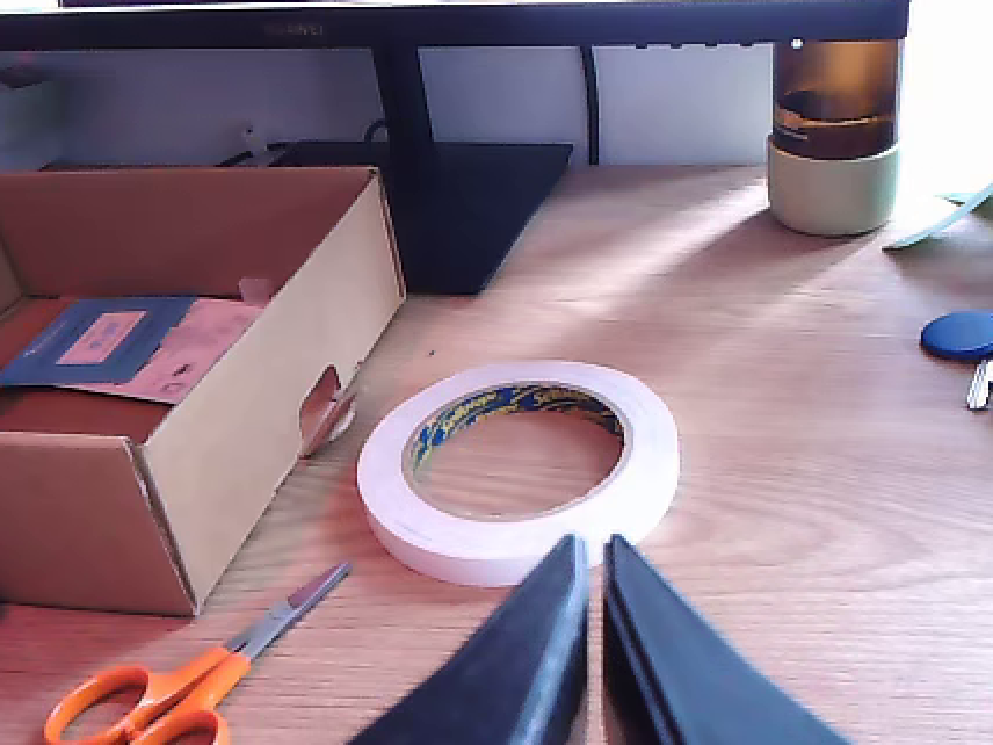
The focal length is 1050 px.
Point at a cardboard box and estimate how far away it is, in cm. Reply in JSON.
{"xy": [75, 497], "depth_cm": 31.8}
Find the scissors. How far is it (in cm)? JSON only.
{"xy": [177, 706], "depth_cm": 31.4}
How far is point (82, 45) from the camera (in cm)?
53.0
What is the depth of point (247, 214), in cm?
51.1
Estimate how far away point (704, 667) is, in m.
0.10
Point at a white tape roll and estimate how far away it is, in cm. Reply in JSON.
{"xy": [451, 548], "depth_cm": 35.2}
